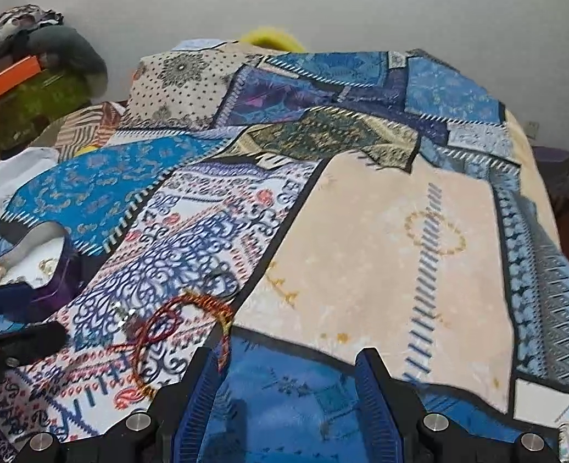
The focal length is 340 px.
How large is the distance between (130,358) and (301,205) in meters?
0.157

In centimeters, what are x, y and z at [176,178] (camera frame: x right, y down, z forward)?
(-11.1, -5.6, 33.5)

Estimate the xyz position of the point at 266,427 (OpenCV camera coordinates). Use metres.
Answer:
(-0.008, 0.082, 0.126)

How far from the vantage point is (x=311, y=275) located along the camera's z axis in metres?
0.205

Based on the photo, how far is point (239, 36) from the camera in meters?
1.313

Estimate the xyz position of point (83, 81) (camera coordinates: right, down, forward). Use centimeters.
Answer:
(-106.9, -84.5, 147.3)

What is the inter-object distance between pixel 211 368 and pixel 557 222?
163.1cm

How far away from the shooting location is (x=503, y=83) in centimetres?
117.5

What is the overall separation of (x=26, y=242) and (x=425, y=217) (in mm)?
371

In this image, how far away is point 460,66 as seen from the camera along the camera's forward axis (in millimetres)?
1196

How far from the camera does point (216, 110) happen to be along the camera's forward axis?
1.924ft

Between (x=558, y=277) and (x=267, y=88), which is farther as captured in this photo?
(x=267, y=88)

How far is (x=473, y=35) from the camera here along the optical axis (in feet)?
3.538

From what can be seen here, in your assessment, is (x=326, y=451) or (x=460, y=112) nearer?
(x=326, y=451)

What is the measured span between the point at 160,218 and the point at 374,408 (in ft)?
0.881

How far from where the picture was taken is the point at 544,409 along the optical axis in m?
0.133

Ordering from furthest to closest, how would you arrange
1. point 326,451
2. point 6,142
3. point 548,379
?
point 6,142, point 548,379, point 326,451

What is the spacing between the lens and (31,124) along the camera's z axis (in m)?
1.209

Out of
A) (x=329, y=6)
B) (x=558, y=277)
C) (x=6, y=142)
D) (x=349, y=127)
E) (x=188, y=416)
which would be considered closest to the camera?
(x=188, y=416)

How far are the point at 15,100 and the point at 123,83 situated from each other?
23.26 inches

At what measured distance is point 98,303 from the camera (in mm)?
188

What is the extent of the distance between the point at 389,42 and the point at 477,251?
129.9 centimetres

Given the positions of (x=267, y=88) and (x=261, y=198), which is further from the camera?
(x=267, y=88)
